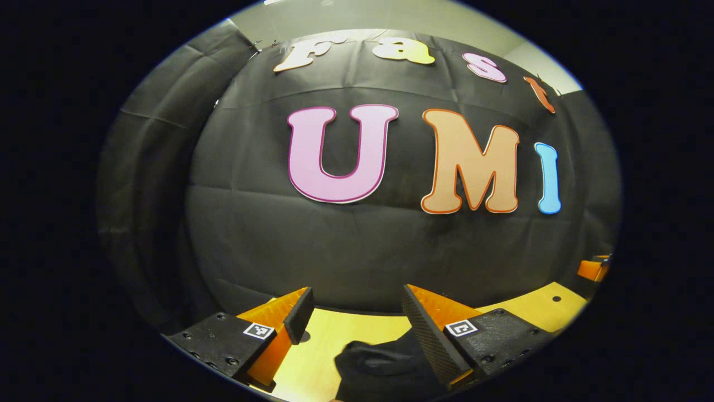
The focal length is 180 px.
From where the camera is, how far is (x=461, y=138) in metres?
0.361

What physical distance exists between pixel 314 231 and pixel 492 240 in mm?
484

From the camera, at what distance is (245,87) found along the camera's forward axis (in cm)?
48.4

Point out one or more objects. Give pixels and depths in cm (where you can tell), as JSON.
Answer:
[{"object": "garment", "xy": [384, 365]}, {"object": "wooden counter", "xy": [329, 334], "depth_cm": 28.2}]

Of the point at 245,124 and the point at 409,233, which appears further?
the point at 245,124

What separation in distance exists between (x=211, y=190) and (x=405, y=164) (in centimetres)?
61.1

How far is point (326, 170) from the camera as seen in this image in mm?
420

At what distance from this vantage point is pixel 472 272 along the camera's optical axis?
383mm

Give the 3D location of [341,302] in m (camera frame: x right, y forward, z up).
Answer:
(-0.041, 0.397, -0.296)

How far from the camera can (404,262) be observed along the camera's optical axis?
0.393 metres

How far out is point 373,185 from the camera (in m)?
0.402

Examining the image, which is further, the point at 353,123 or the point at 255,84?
the point at 255,84

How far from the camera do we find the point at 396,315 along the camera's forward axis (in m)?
0.372

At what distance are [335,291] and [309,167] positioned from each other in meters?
0.365

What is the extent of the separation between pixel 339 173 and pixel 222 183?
0.390 meters

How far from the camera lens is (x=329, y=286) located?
0.399 m

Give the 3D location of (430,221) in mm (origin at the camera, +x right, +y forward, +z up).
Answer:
(175, 390, -49)
